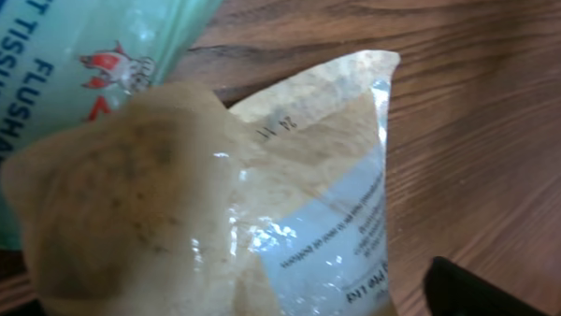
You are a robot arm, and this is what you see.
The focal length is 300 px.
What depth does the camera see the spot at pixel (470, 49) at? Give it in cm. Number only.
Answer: 17.5
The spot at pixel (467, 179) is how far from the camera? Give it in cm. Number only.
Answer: 19.8
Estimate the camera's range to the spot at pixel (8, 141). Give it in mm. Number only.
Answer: 66
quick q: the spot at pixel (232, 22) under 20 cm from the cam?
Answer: yes
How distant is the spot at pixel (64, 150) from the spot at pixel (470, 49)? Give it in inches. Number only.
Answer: 7.9
